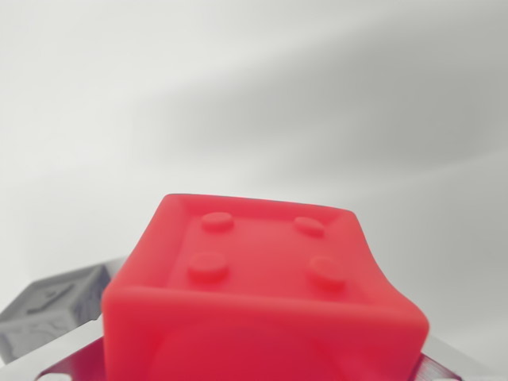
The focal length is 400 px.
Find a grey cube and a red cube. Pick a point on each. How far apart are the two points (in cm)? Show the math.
Grey cube: pixel (59, 303), depth ≈ 23.8 cm
Red cube: pixel (235, 289), depth ≈ 7.1 cm
Offset in the image plane ≈ 12.4 cm
Depth offset = 23.8 − 7.1 = 16.7 cm
Straight-line distance = √(offset in the image plane² + depth offset²) = √(12.4² + 16.7²) = 20.8 cm
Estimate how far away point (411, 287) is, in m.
0.280
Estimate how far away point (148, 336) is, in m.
0.069
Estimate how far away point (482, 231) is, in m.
0.268
